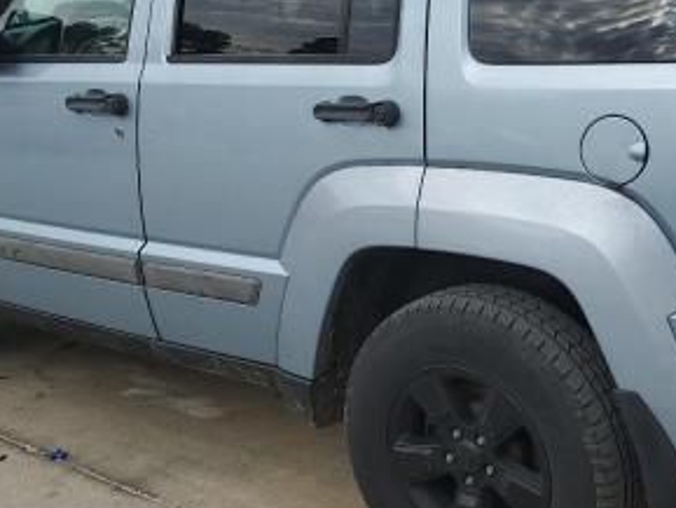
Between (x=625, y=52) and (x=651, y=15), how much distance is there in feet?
0.31

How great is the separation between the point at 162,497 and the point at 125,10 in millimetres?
1467

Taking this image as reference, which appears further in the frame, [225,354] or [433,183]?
[225,354]

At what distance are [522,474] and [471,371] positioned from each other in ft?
0.90

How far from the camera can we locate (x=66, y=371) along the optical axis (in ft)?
15.9

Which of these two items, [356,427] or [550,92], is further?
[356,427]

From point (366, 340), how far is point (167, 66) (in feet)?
3.19

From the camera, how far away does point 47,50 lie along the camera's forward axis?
12.6 feet

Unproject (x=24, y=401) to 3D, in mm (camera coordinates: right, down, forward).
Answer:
(-1156, 544, 4540)

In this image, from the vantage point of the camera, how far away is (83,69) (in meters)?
3.64

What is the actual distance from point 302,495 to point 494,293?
3.87 feet

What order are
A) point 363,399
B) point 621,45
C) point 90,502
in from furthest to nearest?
point 90,502, point 363,399, point 621,45

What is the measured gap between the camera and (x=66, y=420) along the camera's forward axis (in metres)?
4.35

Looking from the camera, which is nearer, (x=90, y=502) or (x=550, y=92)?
(x=550, y=92)

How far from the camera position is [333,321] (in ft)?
10.3

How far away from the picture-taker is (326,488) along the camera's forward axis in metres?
3.68

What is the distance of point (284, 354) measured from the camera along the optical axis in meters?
3.25

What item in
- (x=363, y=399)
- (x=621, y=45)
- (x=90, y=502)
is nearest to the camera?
(x=621, y=45)

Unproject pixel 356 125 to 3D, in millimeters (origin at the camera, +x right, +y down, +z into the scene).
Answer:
(47, -316, 2923)

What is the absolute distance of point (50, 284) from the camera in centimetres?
391

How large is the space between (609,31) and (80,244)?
1.89 m

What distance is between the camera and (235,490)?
12.2 feet

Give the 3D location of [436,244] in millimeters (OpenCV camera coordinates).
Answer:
(231, -22, 2782)
